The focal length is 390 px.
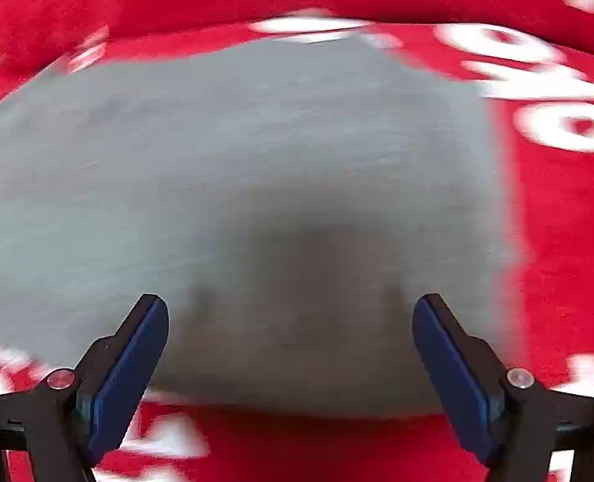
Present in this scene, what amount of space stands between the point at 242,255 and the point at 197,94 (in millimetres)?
156

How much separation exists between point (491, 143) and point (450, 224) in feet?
0.245

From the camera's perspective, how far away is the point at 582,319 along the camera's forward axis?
0.519 ft

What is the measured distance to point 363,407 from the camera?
0.152 m

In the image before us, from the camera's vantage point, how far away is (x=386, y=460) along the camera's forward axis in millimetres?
141

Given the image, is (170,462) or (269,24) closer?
(170,462)

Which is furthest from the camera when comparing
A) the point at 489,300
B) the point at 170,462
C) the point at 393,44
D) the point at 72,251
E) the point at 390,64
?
the point at 393,44

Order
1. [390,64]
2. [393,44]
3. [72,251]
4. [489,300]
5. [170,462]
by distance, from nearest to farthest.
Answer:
[170,462], [489,300], [72,251], [390,64], [393,44]

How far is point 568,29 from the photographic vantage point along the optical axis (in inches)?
11.83

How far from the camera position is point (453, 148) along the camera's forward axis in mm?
221

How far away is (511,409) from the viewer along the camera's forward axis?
2.77 inches

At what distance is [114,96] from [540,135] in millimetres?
346

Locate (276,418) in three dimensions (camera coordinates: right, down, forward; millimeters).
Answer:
(-8, 76, 153)

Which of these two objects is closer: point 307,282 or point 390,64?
point 307,282

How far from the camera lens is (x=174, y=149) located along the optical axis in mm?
243

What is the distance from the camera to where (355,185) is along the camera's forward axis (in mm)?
212

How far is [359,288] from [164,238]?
10.7 cm

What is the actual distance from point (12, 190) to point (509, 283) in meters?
0.330

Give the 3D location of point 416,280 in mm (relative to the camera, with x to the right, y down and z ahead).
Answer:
(56, 19, 177)

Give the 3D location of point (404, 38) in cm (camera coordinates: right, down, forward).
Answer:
(10.5, -19.2, 32.6)

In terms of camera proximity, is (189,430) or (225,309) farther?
(225,309)

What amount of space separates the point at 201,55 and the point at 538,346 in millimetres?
342

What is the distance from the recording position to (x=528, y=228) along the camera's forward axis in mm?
192
